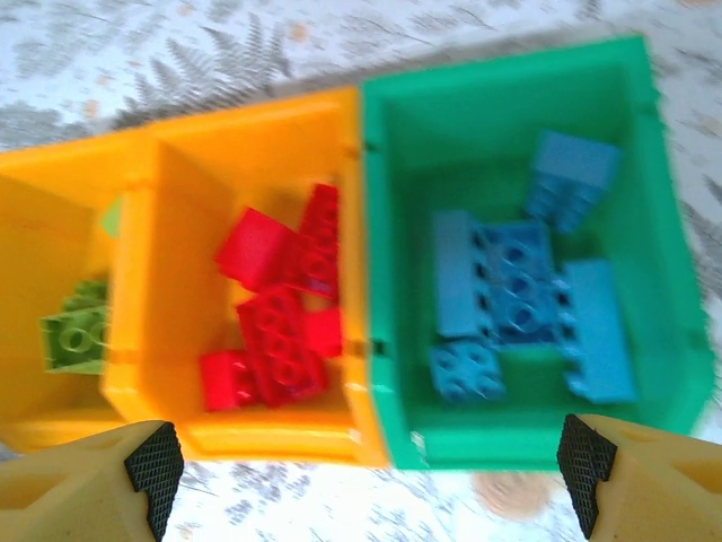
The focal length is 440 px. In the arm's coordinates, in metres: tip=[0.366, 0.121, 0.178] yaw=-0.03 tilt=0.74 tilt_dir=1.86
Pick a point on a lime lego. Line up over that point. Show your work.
Lime lego: at (79, 332)
Spot straight below the gripper: (440, 408)
Offset right in the picture ≈ -0.203 m
Offset up in the picture ≈ 0.043 m
Picture right, in the arm's axes = (cos(yaw), sin(yaw)) = (cos(-0.03), sin(-0.03)) = (1.000, -0.030)
Picture up, in the arm's axes = (-sin(yaw), cos(yaw)) = (0.030, 1.000)
Move = offset right × picture right + offset up × picture up = -0.203 × (1.000, -0.030) + 0.043 × (0.030, 1.000) = (-0.202, 0.049) m
Goal = tip + move = (0.366, 0.121) + (-0.202, 0.049) = (0.164, 0.170) m
Length of the move = √((-0.202)² + 0.049²) = 0.208 m
Already lined up (within 0.02 m)? 0.208 ≥ 0.02, so no
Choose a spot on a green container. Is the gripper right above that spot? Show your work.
Green container: at (496, 102)
Spot straight below the gripper: (440, 408)
Offset right in the picture ≈ 0.038 m
Offset up in the picture ≈ 0.139 m
Picture right, in the arm's axes = (cos(yaw), sin(yaw)) = (cos(-0.03), sin(-0.03)) = (1.000, -0.030)
Picture up, in the arm's axes = (-sin(yaw), cos(yaw)) = (0.030, 1.000)
Move = offset right × picture right + offset up × picture up = 0.038 × (1.000, -0.030) + 0.139 × (0.030, 1.000) = (0.042, 0.138) m
Goal = tip + move = (0.366, 0.121) + (0.042, 0.138) = (0.408, 0.259) m
Length of the move = √(0.042² + 0.138²) = 0.144 m
Lined up (within 0.02 m)? 0.144 ≥ 0.02, so no
